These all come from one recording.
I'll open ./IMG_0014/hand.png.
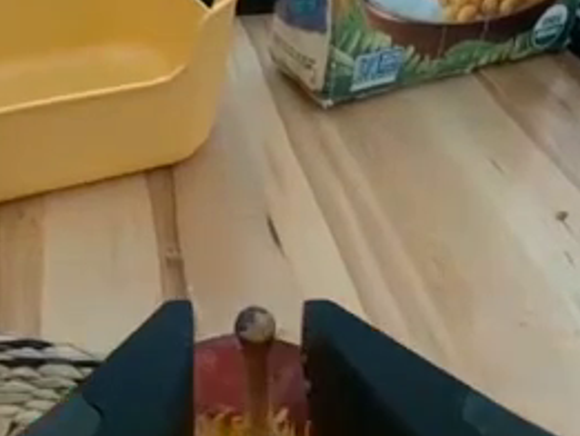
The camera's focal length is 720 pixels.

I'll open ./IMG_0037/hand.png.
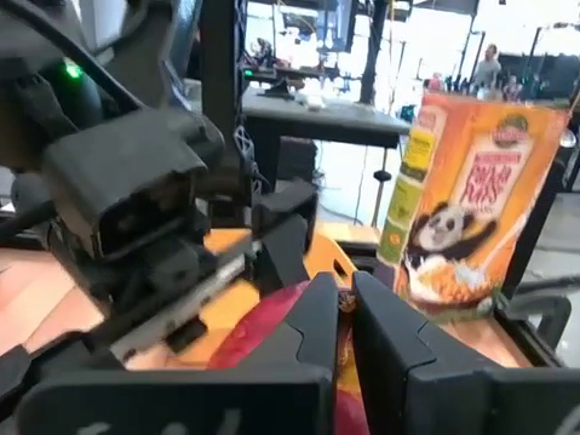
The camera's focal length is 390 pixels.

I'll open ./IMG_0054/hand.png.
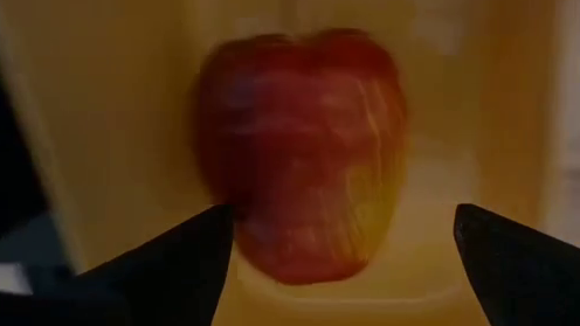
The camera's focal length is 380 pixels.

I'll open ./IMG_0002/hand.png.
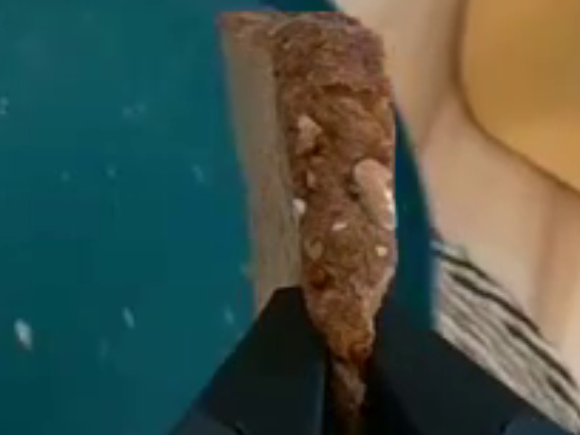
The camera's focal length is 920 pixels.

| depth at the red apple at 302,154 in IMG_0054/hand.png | 9.9 centimetres |
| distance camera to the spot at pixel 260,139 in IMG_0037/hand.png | 96.6 centimetres |
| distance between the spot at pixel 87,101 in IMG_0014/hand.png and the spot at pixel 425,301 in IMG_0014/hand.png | 14.3 centimetres |
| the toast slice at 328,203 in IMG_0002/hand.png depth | 9.5 centimetres |
